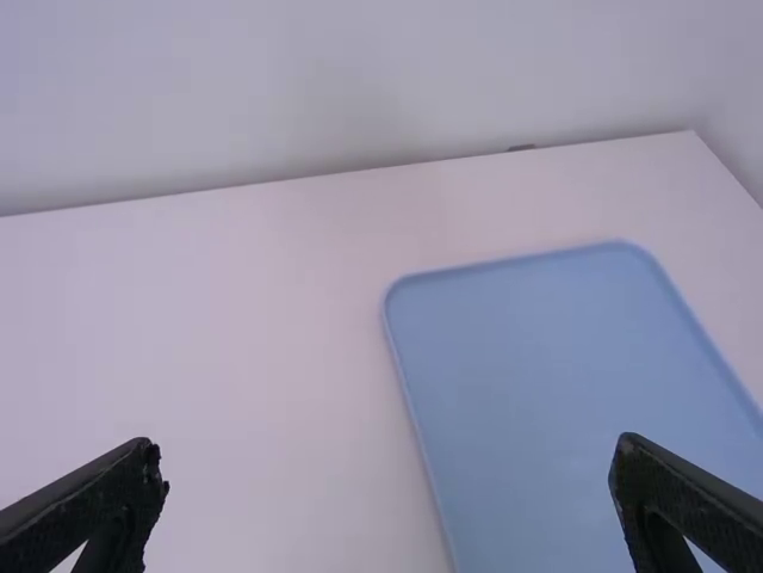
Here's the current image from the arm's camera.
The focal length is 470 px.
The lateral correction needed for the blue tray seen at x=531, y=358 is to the right.
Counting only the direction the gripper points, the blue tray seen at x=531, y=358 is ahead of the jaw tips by 9.9 in.
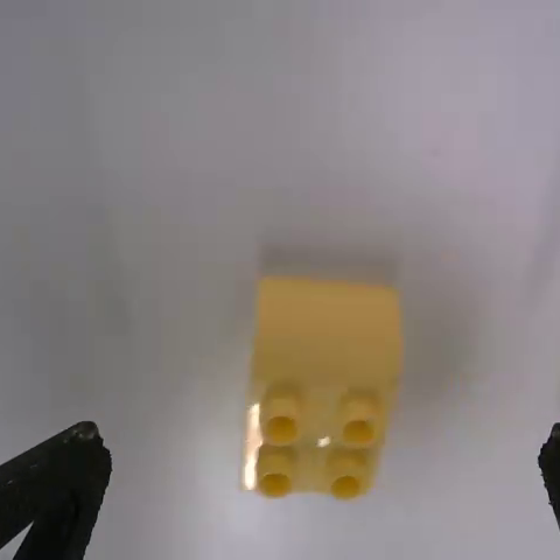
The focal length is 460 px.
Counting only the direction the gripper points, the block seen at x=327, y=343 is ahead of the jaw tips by 0.3 in.
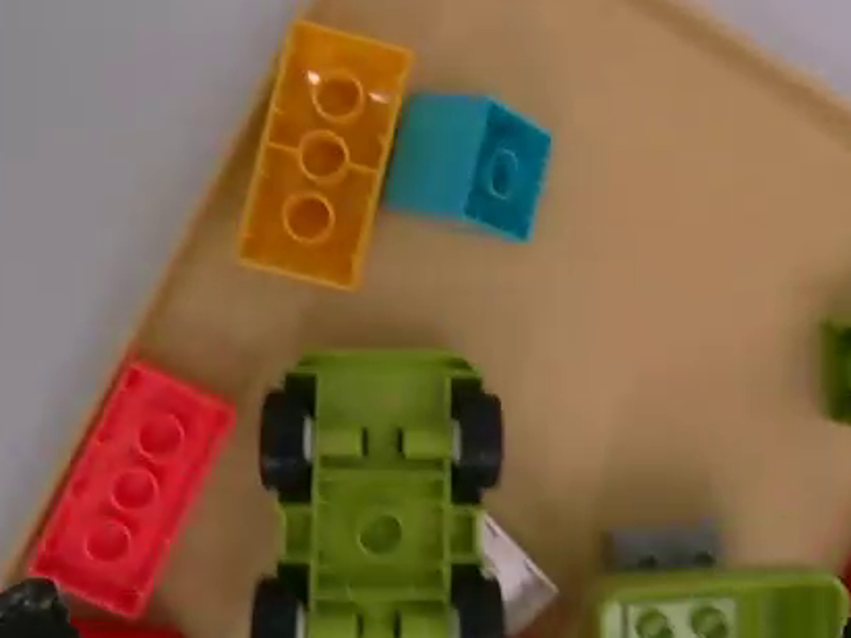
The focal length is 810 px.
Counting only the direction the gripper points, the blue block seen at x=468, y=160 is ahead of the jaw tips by 5.3 in.
